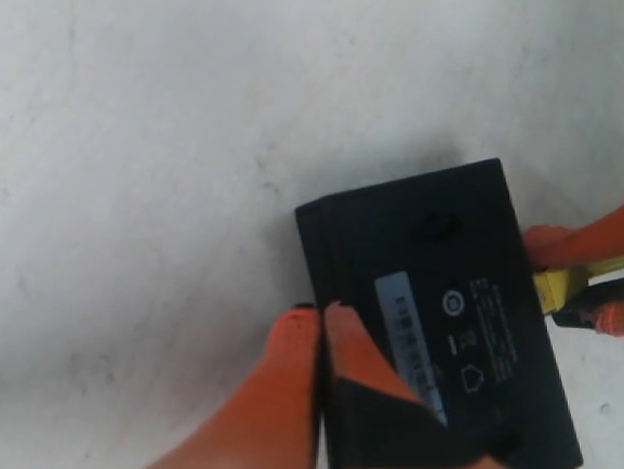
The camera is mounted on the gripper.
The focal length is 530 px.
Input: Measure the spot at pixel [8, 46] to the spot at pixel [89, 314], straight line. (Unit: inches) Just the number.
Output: 2.5
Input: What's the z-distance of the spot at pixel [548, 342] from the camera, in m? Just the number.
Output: 0.143
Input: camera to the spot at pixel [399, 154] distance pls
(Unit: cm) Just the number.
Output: 15.6
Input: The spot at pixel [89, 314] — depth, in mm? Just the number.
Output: 117
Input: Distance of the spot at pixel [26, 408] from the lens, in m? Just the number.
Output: 0.112
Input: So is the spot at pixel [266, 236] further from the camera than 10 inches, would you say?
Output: No
